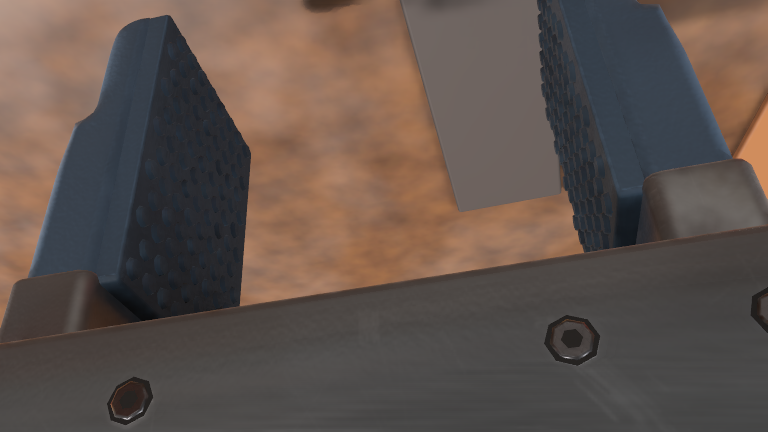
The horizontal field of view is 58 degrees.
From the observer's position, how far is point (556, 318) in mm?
64

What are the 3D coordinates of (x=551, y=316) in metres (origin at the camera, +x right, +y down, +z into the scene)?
(0.015, 0.009, 0.064)

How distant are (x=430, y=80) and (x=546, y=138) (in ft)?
0.142

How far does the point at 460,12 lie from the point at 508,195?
0.077 metres

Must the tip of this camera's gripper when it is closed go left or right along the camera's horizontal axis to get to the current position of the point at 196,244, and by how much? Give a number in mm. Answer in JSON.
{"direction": "left", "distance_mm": 28}

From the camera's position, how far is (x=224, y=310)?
7.3cm

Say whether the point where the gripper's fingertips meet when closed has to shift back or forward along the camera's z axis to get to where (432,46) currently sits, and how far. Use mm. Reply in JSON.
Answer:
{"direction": "forward", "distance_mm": 44}

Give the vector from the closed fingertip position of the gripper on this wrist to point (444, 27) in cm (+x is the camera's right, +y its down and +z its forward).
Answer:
(1.7, -1.6, 4.0)

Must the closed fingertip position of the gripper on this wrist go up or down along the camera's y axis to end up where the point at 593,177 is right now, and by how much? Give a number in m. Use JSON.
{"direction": "down", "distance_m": 0.024}

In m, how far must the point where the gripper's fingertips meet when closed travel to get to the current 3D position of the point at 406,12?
0.041

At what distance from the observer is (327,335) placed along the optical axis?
0.068 m

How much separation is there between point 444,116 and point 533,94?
25 millimetres

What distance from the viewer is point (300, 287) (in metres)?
0.273

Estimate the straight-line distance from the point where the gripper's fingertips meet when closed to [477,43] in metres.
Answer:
0.053

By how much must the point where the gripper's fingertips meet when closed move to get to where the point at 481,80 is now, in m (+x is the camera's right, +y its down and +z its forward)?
(0.028, -0.006, 0.055)

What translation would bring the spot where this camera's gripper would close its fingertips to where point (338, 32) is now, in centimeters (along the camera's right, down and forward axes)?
(-0.9, -1.6, 4.3)

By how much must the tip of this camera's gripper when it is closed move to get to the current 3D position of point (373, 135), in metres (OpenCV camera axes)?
(-0.001, 0.006, 0.075)

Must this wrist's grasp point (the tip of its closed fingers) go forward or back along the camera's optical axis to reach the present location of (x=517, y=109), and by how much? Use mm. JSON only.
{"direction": "forward", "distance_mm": 64}

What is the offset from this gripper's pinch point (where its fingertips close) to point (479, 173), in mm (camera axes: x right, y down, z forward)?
(32, 16, 87)

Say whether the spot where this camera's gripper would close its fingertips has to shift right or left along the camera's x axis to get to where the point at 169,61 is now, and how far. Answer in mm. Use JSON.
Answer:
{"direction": "left", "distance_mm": 33}
